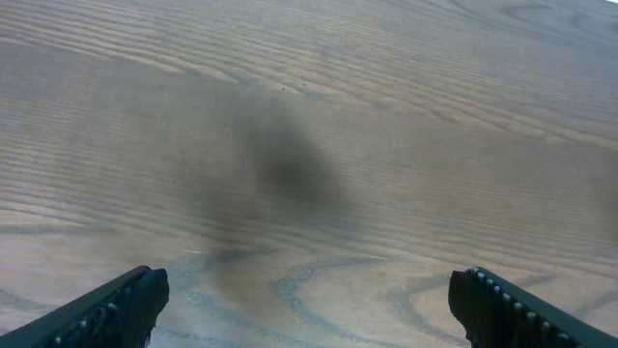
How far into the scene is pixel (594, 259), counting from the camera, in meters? 0.353 m
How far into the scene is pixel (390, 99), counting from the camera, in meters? 0.389 m
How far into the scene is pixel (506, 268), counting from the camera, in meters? 0.327 m
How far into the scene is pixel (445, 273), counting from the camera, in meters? 0.313 m
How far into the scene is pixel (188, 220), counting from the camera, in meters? 0.287 m
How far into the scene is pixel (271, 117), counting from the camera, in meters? 0.346 m
